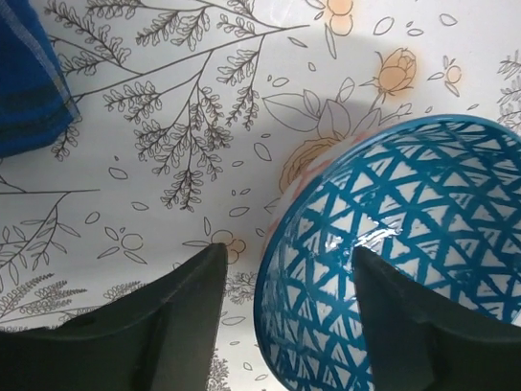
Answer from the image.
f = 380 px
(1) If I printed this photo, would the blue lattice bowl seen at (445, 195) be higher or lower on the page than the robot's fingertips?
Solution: In the photo, the blue lattice bowl seen at (445, 195) appears higher than the robot's fingertips.
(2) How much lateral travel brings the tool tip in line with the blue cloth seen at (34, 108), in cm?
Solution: Roughly 7.6 cm left.
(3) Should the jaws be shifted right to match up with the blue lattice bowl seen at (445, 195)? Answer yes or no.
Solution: yes
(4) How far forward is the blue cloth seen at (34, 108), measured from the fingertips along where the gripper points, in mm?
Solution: Roughly 12 mm ahead of the tips.
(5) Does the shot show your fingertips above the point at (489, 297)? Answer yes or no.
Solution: Yes.
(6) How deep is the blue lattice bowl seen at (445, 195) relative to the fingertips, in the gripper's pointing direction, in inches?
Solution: Close to 1.2 in.
